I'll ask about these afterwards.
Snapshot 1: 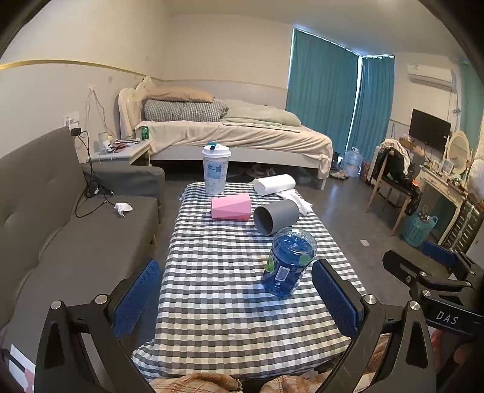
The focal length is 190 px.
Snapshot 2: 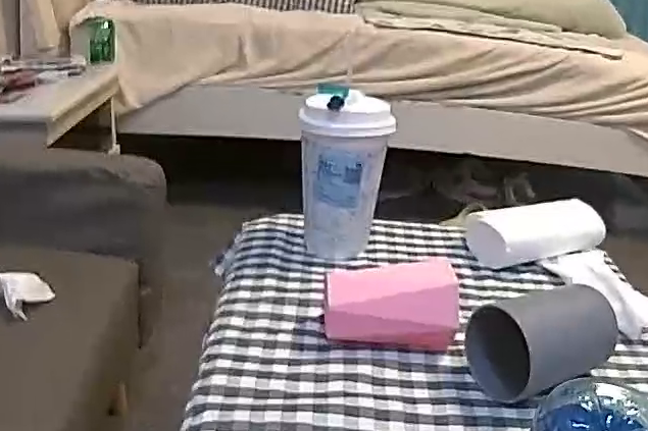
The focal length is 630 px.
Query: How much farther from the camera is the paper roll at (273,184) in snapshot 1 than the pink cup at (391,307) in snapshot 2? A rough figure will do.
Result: 15 cm.
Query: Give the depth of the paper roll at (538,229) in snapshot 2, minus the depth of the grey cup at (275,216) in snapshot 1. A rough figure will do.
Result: 21 cm.
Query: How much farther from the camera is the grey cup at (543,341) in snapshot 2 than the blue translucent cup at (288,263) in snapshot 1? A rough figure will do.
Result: 16 cm.
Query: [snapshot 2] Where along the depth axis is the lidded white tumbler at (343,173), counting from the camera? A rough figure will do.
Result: Around 54 cm.
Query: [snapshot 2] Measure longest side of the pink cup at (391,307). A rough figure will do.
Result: Around 10 cm.
